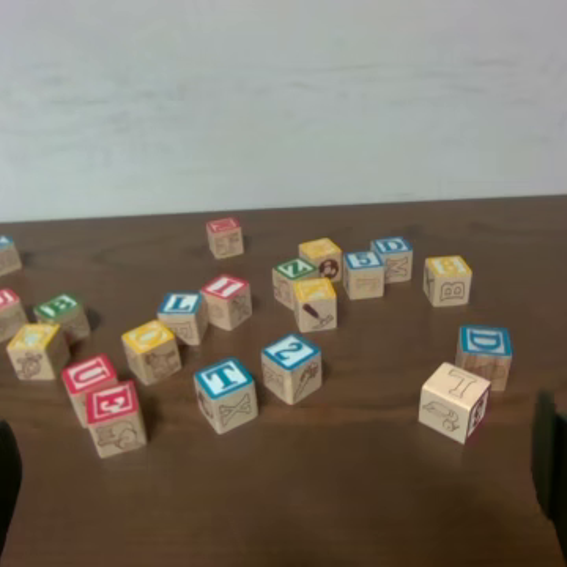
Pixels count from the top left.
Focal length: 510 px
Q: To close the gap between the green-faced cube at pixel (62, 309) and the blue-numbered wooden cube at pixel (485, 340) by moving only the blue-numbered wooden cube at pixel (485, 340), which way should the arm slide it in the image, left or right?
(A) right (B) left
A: B
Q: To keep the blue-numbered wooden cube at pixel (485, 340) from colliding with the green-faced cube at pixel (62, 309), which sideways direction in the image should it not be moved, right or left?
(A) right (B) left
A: B
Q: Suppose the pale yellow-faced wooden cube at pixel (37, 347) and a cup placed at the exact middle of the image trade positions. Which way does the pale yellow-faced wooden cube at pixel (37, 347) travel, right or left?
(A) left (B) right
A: B
